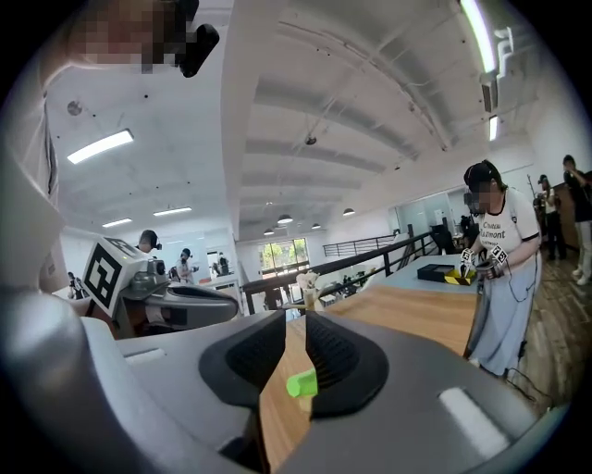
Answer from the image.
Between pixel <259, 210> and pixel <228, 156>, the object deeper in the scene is pixel <259, 210>.
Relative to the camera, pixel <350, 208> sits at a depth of 5.98 meters.
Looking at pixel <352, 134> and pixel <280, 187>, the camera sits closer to pixel <352, 134>.
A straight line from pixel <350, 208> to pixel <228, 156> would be 5.74 meters long.
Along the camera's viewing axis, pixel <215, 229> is 4.87 meters out.
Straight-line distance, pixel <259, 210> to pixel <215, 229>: 2.11 meters.
